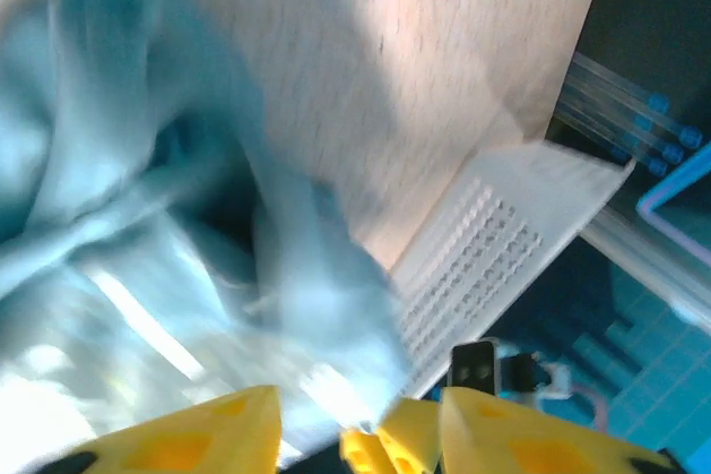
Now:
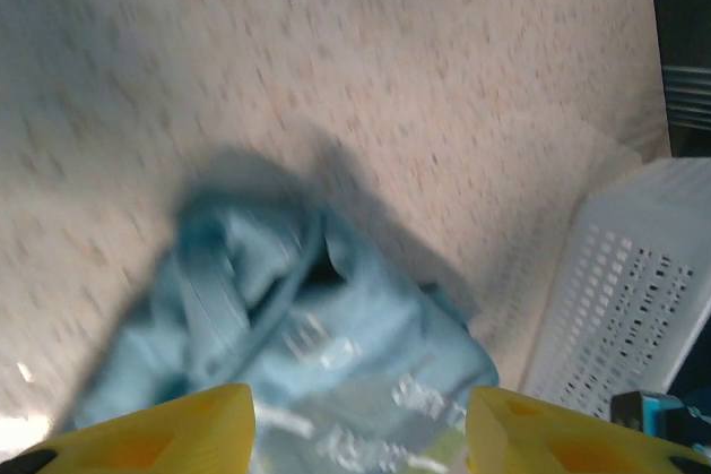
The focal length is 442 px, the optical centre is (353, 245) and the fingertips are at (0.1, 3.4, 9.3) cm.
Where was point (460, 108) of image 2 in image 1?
out of view
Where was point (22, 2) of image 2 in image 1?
out of view
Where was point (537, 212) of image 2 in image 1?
[439, 147]
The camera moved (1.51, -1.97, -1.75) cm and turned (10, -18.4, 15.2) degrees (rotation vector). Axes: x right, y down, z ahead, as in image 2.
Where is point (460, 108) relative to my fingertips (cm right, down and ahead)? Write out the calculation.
In image 1: out of view, so can't triangulate
Estimated depth ~ 20.1 cm
Right of the camera = (x - centre x) * depth / focal length = (460 - 353) * 20.1 / 442 = 4.9 cm
Down from the camera = (y - centre y) * depth / focal length = (108 - 245) * 20.1 / 442 = -6.2 cm
From the fingertips = (right, down, depth) - fingertips = (4.9, -6.2, 20.1) - (0.1, 3.4, 9.3) = (4.8, -9.6, 10.8) cm
Between the fingers? no
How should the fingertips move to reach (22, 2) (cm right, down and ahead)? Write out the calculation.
In image 1: out of view, so can't triangulate
Estimated depth ~ 8.7 cm
Right of the camera = (x - centre x) * depth / focal length = (22 - 353) * 8.7 / 442 = -6.5 cm
Down from the camera = (y - centre y) * depth / focal length = (2 - 245) * 8.7 / 442 = -4.8 cm
From the fingertips = (right, down, depth) - fingertips = (-6.5, -4.8, 8.7) - (0.1, 3.4, 9.3) = (-6.6, -8.2, -0.6) cm
Between the fingers? no
